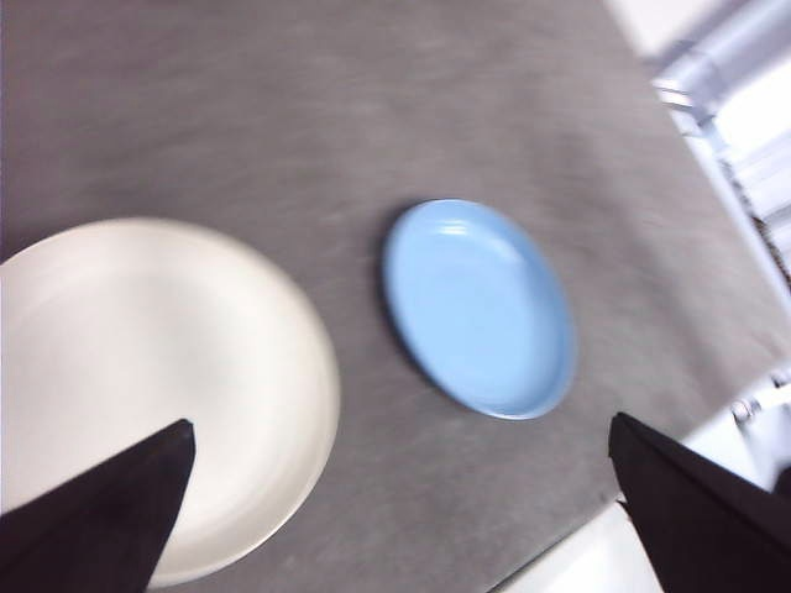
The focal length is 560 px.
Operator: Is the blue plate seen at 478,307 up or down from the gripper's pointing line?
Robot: Down
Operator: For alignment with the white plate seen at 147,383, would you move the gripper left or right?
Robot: Left
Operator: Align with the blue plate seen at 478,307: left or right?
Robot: Right
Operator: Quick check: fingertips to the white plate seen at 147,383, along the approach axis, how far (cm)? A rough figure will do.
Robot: Roughly 18 centimeters
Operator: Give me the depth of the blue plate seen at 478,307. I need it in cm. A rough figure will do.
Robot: Roughly 50 centimeters
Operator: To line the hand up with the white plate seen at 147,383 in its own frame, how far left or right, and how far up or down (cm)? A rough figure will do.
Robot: Left 15 centimeters; down 9 centimeters
